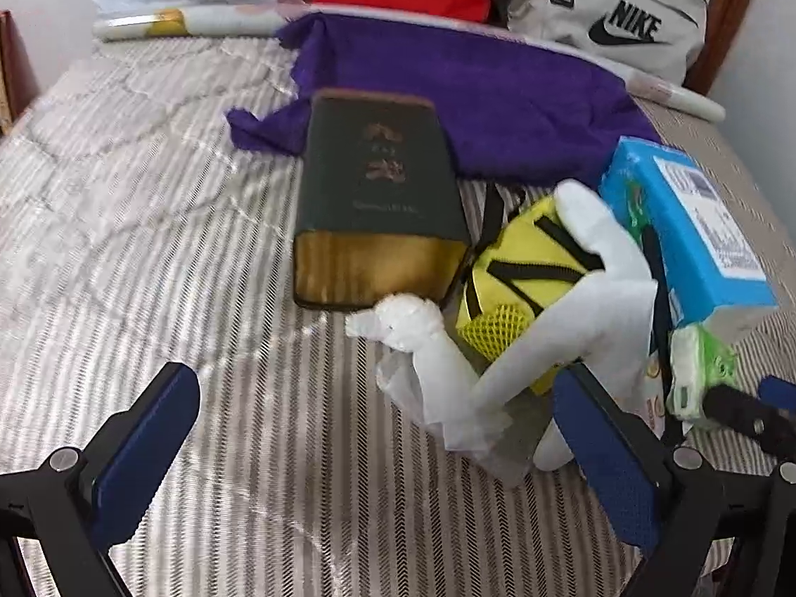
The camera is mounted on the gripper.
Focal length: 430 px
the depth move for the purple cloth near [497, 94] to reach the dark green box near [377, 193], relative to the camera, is closer
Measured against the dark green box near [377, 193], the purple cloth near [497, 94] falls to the right in the image.
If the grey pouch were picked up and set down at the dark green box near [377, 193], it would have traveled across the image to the left.
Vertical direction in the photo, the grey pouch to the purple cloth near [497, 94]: down.
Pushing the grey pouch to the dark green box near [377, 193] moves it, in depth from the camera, closer
